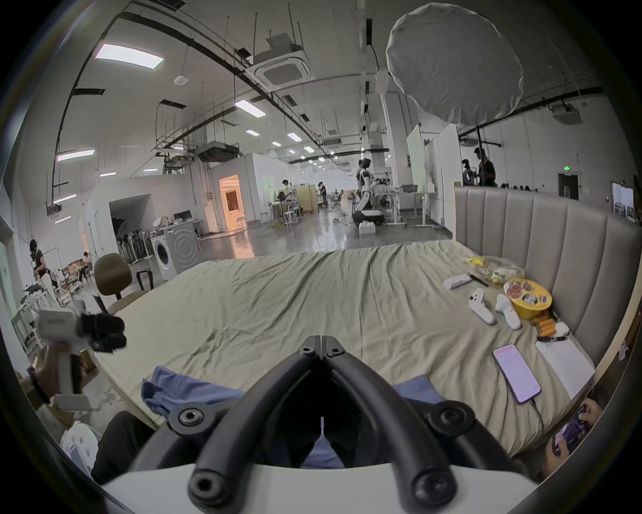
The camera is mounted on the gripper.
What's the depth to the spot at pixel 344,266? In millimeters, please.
919 mm
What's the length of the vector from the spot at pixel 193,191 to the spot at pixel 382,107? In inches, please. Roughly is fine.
310 in
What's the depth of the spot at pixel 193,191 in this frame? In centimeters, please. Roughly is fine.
625 cm
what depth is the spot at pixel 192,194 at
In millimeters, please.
6280 mm
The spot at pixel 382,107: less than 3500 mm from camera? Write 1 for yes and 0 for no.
0
